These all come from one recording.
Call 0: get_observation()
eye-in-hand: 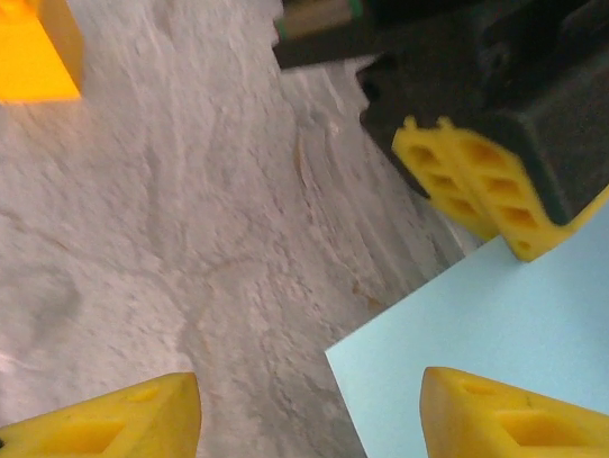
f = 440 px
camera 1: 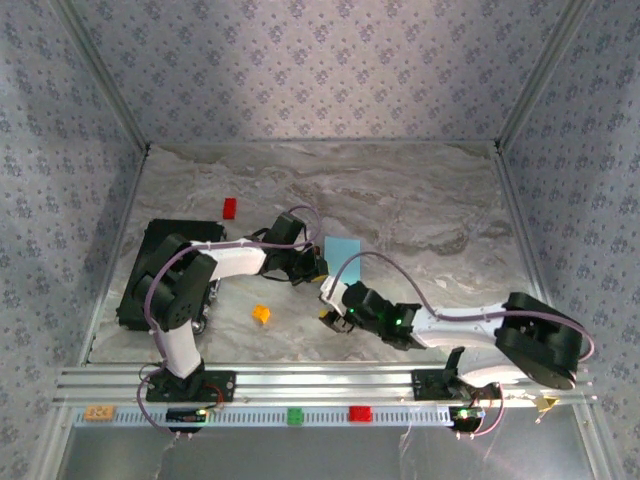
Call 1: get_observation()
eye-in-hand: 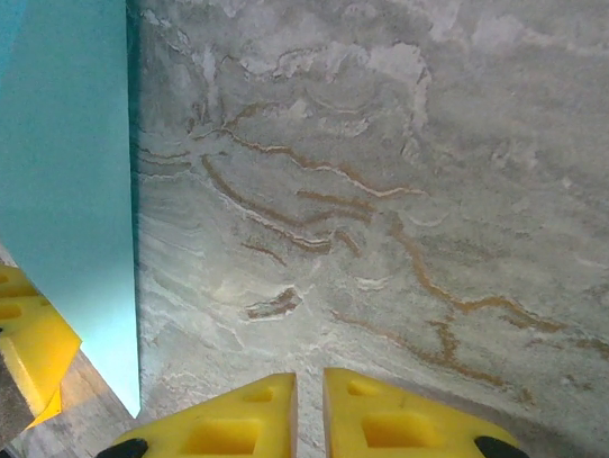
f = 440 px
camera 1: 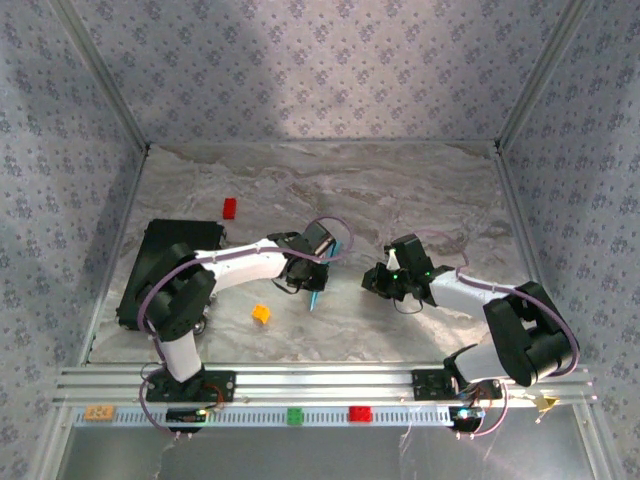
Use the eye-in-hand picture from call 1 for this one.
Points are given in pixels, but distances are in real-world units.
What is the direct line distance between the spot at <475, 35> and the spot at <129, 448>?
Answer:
87 mm
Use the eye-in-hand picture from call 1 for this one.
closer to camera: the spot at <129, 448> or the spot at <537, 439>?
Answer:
the spot at <129, 448>
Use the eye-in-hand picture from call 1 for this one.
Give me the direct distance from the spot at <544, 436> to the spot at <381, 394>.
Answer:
34 mm
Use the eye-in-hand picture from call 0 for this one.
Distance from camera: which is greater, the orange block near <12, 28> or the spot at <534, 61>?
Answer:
the orange block near <12, 28>
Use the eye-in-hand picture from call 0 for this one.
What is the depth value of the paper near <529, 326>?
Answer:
136 mm
